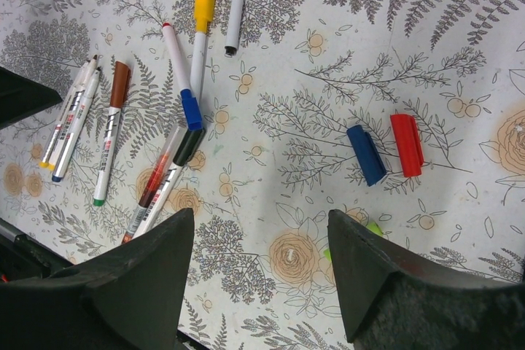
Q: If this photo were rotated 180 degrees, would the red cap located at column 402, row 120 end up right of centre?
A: no
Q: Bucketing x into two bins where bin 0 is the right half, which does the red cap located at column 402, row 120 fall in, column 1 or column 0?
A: column 0
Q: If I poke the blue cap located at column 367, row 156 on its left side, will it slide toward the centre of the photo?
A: no
